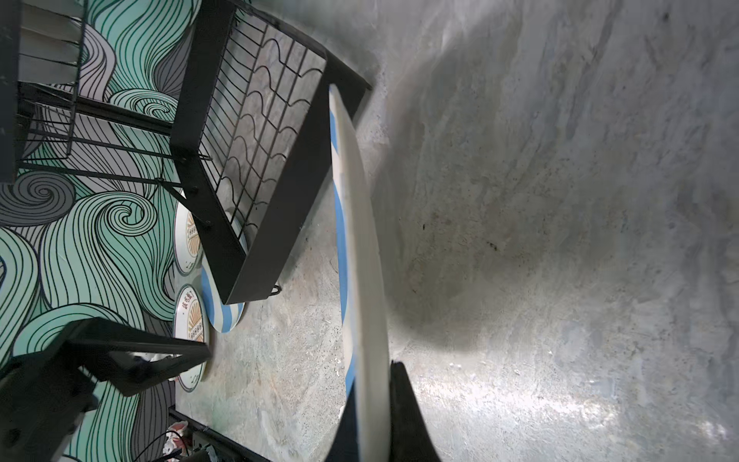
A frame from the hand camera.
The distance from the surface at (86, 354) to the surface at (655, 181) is 36 centimetres.
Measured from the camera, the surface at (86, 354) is 17 centimetres away.
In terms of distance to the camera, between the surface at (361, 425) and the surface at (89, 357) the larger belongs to the surface at (89, 357).
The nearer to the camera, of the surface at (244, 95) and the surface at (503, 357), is the surface at (503, 357).
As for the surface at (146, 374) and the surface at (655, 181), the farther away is the surface at (146, 374).
